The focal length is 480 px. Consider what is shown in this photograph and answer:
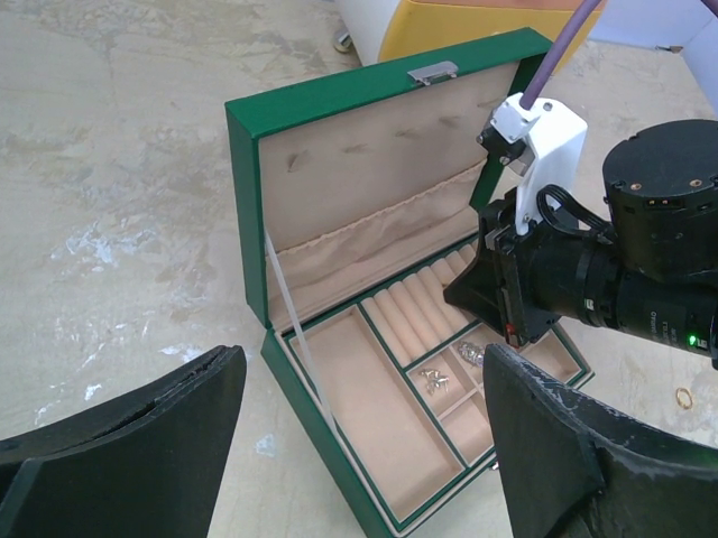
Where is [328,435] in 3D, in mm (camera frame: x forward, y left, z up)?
(341, 21, -118)

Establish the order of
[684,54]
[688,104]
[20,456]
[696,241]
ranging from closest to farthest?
[20,456]
[696,241]
[688,104]
[684,54]

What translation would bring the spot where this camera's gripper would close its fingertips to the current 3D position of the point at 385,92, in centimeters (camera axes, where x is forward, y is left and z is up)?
(10.5, -1.3, 11.9)

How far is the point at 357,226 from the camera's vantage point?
35.3 centimetres

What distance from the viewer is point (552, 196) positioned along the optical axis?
287 millimetres

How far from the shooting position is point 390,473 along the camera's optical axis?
0.347 metres

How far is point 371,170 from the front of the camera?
325mm

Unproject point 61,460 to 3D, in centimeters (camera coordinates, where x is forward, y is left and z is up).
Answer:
(6.6, 4.0, -2.6)

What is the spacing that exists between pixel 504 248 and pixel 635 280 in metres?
0.073

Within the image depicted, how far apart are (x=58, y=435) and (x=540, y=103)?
0.282 metres

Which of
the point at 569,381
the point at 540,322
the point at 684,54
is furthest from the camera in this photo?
the point at 684,54

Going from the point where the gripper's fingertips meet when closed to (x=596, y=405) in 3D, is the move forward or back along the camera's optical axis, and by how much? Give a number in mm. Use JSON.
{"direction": "back", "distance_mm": 57}

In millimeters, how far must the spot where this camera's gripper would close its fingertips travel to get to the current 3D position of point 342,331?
236

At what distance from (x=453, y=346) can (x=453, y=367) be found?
0.055 feet

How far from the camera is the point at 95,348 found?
0.372 m

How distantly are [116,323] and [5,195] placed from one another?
0.470 feet

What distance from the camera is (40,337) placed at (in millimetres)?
367

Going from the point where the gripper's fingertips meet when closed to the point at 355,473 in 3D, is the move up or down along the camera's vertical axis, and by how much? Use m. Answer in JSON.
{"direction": "down", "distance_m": 0.112}

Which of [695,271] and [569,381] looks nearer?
[695,271]

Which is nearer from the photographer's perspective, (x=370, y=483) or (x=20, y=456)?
(x=20, y=456)

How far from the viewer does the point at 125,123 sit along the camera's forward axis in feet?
1.517

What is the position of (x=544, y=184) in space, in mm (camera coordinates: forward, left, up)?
(281, -111, 51)

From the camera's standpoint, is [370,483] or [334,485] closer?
[370,483]

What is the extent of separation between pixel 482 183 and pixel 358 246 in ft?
0.447

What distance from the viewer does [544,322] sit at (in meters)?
0.320

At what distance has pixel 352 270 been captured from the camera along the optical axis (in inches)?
15.32
